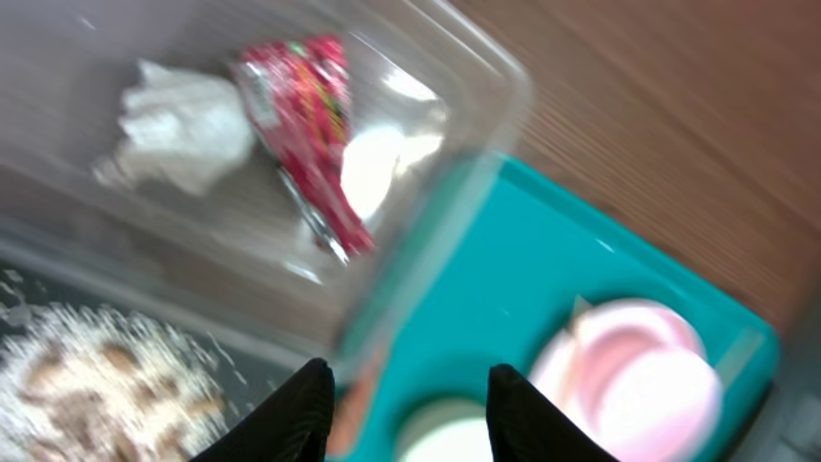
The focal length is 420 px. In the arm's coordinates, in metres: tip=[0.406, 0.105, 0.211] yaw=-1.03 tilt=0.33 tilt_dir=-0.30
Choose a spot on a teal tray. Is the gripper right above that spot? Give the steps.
Teal tray: pixel (508, 249)
Going straight down, the gripper lands at: (342, 225)
Offset right in the image ≈ 0.135 m
Offset up in the image ≈ -0.035 m
Image right, in the arm's axes = (cos(yaw), sin(yaw)) = (cos(-1.03), sin(-1.03)) = (0.515, -0.857)
Image up, in the arm's axes = (-sin(yaw), cos(yaw)) = (0.857, 0.515)
Move = offset right * image right + offset up * image up = 0.135 * (0.515, -0.857) + (-0.035) * (0.857, 0.515) = (0.040, -0.134) m
Target = tip + move = (0.406, 0.105) + (0.040, -0.134) = (0.446, -0.029) m
Distance to move = sqrt(0.040^2 + (-0.134)^2) = 0.140 m
Lined up (within 0.02 m)? 0.140 >= 0.02, so no
